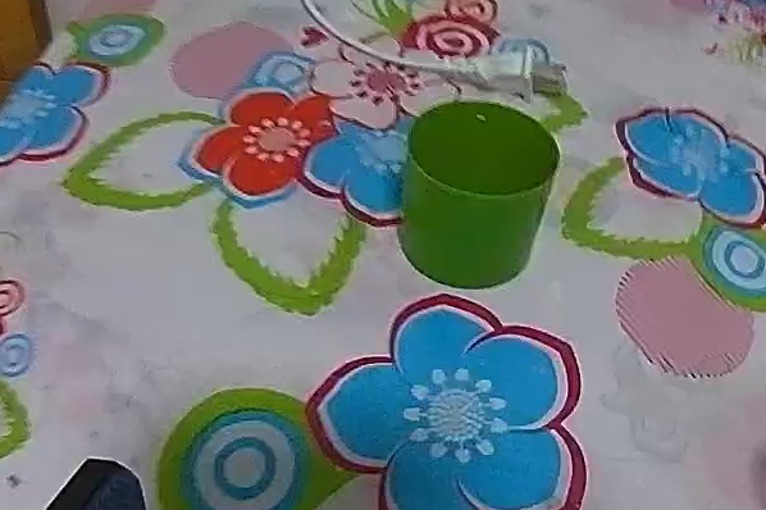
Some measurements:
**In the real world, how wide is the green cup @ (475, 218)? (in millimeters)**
About 47mm.

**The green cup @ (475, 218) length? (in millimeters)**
About 68mm.

